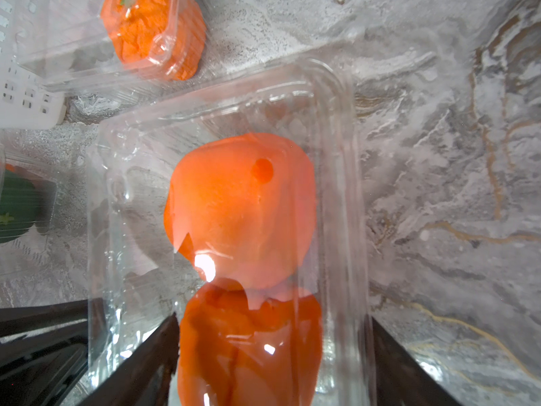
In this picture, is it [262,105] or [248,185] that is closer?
[248,185]

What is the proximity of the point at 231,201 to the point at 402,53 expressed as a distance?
0.124 m

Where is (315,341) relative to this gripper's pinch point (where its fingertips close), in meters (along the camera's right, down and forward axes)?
(0.021, 0.005, 0.002)

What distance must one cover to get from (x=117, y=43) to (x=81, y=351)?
17.8 cm

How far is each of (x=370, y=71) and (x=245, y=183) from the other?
10.2cm

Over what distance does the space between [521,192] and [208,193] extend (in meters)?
0.146

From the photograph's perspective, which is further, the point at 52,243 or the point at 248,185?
the point at 52,243

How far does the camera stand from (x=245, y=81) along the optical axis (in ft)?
0.538

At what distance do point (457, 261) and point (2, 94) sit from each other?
1.130 ft

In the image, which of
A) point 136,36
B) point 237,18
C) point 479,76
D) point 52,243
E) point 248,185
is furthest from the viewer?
point 52,243

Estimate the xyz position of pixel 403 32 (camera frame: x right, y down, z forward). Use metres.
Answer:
(0.075, -0.090, 0.129)

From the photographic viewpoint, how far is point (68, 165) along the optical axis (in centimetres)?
23.4

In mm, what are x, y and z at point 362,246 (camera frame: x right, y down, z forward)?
(53, 23, 133)

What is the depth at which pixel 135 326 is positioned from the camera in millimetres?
192

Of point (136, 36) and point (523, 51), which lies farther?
point (136, 36)

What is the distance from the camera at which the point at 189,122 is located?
18.0 cm

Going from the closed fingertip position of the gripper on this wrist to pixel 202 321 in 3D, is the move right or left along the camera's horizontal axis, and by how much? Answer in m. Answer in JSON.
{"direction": "left", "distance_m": 0.026}

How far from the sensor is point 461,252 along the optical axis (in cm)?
11.8

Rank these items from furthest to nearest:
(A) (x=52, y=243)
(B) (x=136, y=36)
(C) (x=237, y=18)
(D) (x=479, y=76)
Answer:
(A) (x=52, y=243)
(C) (x=237, y=18)
(B) (x=136, y=36)
(D) (x=479, y=76)

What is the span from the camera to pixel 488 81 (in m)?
0.116

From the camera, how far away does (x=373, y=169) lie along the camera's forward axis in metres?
0.133

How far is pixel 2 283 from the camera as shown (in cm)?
27.1

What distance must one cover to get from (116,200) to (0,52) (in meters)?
0.135

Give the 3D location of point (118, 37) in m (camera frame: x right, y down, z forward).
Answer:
(-0.100, -0.101, 0.145)

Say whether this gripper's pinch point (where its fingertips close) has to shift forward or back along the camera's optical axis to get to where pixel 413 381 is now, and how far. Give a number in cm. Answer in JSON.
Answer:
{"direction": "back", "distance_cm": 2.9}

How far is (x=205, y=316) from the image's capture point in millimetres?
93

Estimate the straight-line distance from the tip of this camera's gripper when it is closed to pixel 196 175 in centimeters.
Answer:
6.9
